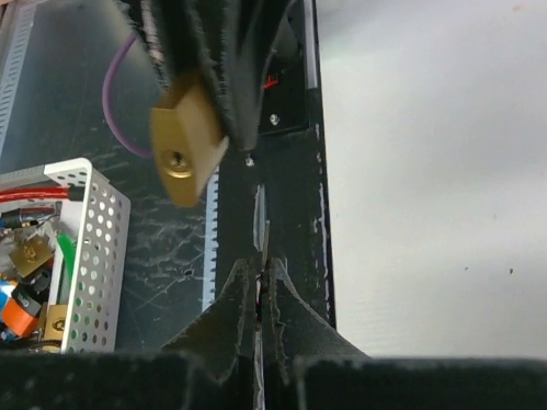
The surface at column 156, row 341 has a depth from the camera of 0.468 meters.
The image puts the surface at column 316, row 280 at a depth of 0.438 meters.
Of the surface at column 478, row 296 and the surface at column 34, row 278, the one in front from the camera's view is the surface at column 478, row 296.
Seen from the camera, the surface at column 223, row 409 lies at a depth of 0.047 meters.
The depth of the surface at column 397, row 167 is 0.455 meters.
